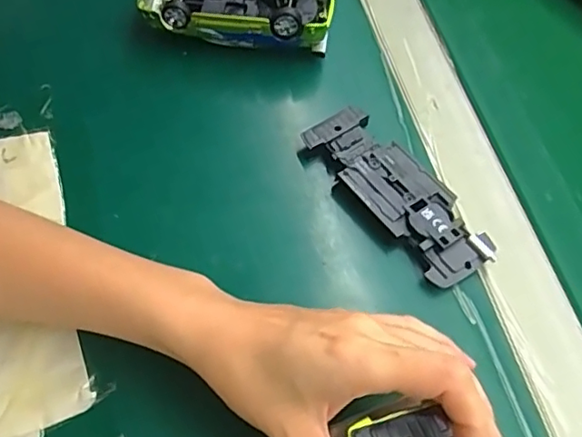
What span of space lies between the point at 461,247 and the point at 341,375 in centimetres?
13.6

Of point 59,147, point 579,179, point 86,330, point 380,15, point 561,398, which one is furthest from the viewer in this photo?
point 380,15

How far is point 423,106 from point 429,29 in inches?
2.79

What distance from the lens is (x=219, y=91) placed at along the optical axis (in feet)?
1.273

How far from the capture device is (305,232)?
0.348 m

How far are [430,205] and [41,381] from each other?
0.773ft

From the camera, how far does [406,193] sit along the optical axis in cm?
34.7

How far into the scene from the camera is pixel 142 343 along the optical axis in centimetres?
27.1

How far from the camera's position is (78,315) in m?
0.276

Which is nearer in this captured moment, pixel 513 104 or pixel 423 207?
pixel 423 207

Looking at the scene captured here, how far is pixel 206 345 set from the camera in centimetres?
25.1

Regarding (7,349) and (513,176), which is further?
(513,176)

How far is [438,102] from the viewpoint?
0.397 meters

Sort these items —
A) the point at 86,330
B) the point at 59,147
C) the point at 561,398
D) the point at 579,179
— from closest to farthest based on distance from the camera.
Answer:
the point at 86,330 → the point at 561,398 → the point at 59,147 → the point at 579,179

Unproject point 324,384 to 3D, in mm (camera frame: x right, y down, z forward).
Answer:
(13, 67, 236)

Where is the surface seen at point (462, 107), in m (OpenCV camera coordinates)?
(0.111, -0.073, 0.398)

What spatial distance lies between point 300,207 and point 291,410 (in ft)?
0.468

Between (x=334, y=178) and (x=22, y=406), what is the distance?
22.1cm

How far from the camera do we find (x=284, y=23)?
0.371 metres

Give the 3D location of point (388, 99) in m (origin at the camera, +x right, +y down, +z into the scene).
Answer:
(0.062, -0.079, 0.391)

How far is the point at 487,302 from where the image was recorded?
0.332m

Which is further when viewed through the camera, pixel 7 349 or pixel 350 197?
pixel 350 197

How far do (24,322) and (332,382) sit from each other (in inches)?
6.44
